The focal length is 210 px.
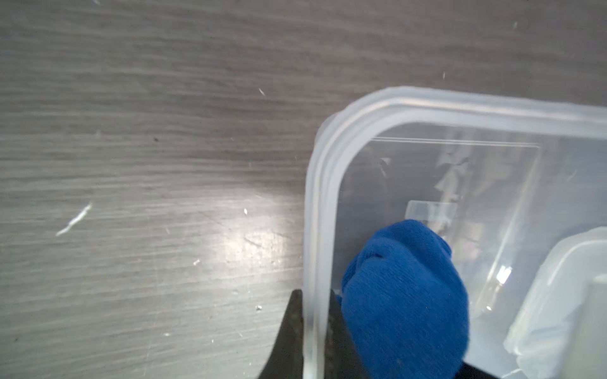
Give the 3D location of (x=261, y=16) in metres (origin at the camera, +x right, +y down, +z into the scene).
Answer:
(-0.021, -0.071, 0.096)

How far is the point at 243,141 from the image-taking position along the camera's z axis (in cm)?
11.1

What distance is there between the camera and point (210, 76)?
3.90 inches

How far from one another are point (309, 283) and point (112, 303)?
12.4cm

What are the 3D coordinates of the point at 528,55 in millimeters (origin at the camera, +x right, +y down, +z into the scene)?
(135, -74, 130)

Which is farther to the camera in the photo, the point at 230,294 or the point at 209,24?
the point at 230,294

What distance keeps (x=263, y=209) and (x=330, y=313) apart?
0.066 m

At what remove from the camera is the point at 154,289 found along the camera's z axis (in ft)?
0.414

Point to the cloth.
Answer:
(407, 295)

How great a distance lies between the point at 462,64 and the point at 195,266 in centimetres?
19.3

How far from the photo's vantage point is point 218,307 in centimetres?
13.9

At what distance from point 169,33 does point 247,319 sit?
161 mm

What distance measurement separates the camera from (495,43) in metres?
0.123

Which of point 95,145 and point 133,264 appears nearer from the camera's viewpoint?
point 95,145

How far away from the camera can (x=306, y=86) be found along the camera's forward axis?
4.30 inches

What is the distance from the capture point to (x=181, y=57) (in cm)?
9.5

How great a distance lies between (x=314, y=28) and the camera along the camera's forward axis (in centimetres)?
10.2
